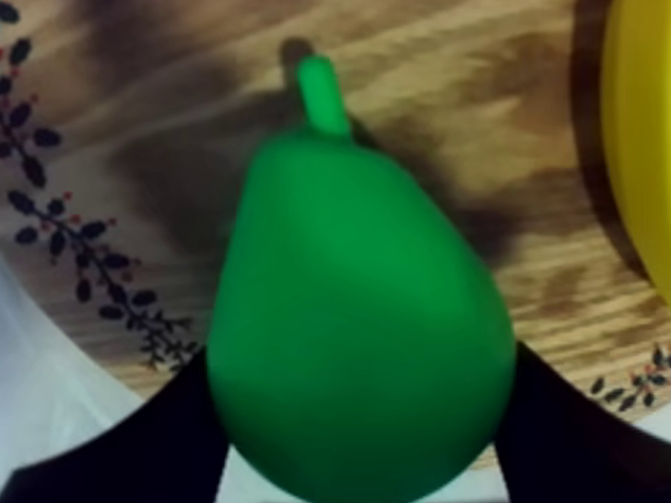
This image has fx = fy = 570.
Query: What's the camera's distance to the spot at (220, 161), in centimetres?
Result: About 15.3 centimetres.
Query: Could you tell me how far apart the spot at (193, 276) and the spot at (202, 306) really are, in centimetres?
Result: About 1.2 centimetres.
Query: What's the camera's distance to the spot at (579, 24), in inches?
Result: About 5.2 inches.
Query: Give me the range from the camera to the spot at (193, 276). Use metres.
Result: About 0.173 metres.
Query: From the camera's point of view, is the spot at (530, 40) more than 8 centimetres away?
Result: Yes.
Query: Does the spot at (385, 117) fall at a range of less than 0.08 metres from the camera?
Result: No.
